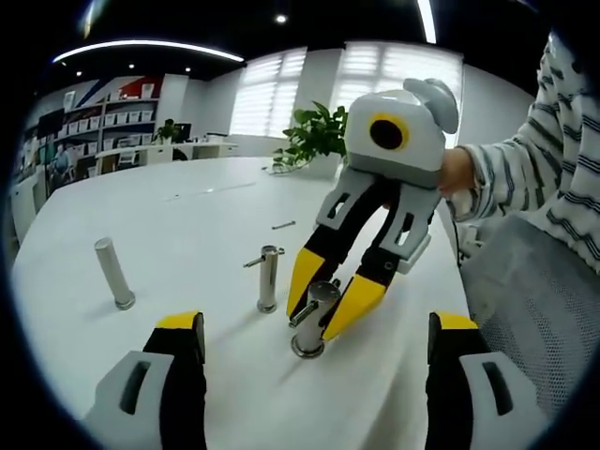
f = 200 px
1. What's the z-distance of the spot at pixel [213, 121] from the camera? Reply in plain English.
Approximately 385 cm.
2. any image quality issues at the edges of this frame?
Yes, the wide-angle lens leaves dark, curved vignetting around the edges.
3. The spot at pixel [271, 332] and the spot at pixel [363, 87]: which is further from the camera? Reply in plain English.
I think the spot at pixel [363, 87].
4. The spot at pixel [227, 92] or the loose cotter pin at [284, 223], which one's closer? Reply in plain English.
The loose cotter pin at [284, 223].
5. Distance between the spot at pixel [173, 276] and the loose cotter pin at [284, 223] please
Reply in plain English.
~21 cm
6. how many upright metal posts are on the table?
There are three upright metal posts.
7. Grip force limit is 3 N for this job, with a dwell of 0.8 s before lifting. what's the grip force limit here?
3 N
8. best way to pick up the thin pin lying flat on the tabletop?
Close the fingertips gently across its narrow width and lift straight up so it doesn't roll away.
